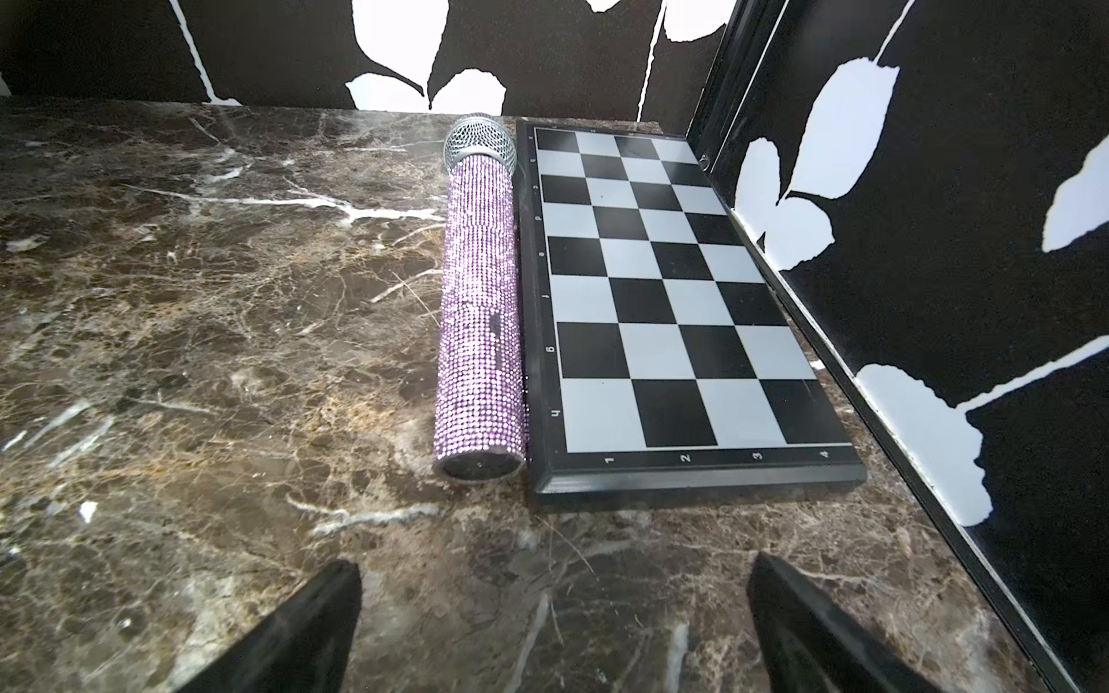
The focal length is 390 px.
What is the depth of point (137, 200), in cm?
24.4
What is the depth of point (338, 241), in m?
0.25
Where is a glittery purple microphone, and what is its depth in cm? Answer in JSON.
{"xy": [479, 398], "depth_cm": 15.5}
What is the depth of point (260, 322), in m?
0.20
